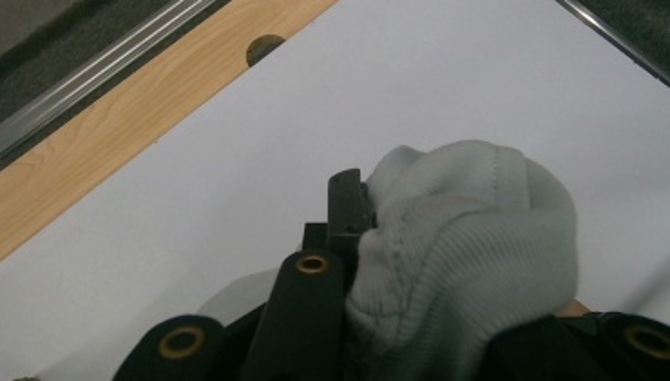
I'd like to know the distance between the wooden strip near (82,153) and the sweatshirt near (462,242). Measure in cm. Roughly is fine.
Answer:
43 centimeters.
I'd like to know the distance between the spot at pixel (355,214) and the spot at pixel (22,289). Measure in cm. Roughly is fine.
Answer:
38 centimeters.
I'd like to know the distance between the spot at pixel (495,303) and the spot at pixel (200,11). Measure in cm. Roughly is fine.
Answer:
125 centimeters.
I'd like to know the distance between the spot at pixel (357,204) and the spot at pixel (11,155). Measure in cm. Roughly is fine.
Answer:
129 centimeters.
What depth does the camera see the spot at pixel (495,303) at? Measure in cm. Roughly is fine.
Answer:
6 centimeters.
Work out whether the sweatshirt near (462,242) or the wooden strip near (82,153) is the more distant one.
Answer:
The wooden strip.
